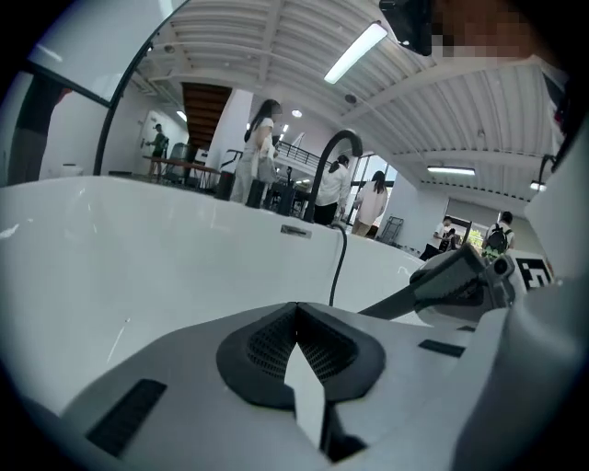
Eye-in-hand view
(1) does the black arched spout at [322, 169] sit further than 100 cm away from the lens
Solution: nope
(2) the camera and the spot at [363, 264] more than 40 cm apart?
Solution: yep
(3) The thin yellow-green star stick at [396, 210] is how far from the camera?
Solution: thin yellow-green star stick not visible
